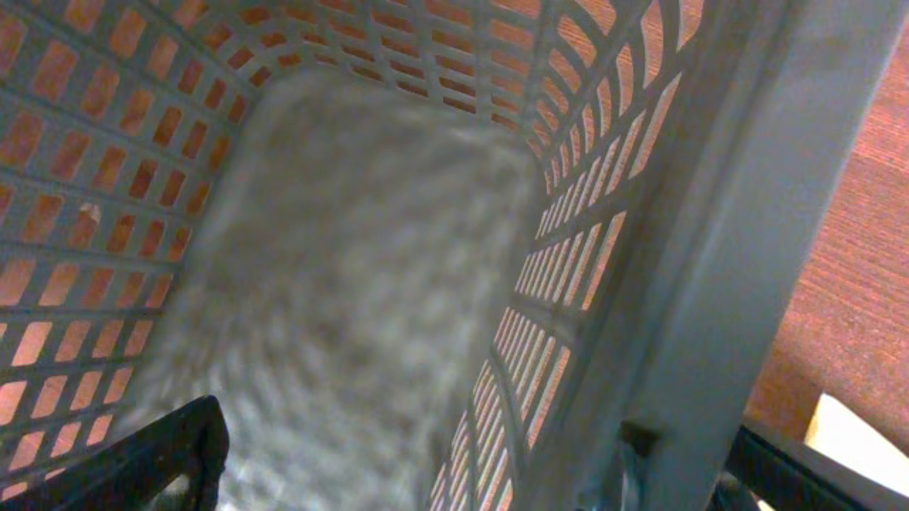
### find the forward offset of the grey basket @ <712, 97> from the fingertips along the gripper's axis
Tell me briefly.
11 mm along the approach axis.

### Left or right: which way must the jaws travel to line up with the grey basket @ <712, 97>? Answer in a sentence.
For the grey basket @ <712, 97>, it's right.

### Work out whether, in its camera frame, the gripper shifts up or down to point straight at the grey basket @ <712, 97>. Answer in a sentence.
The answer is up.

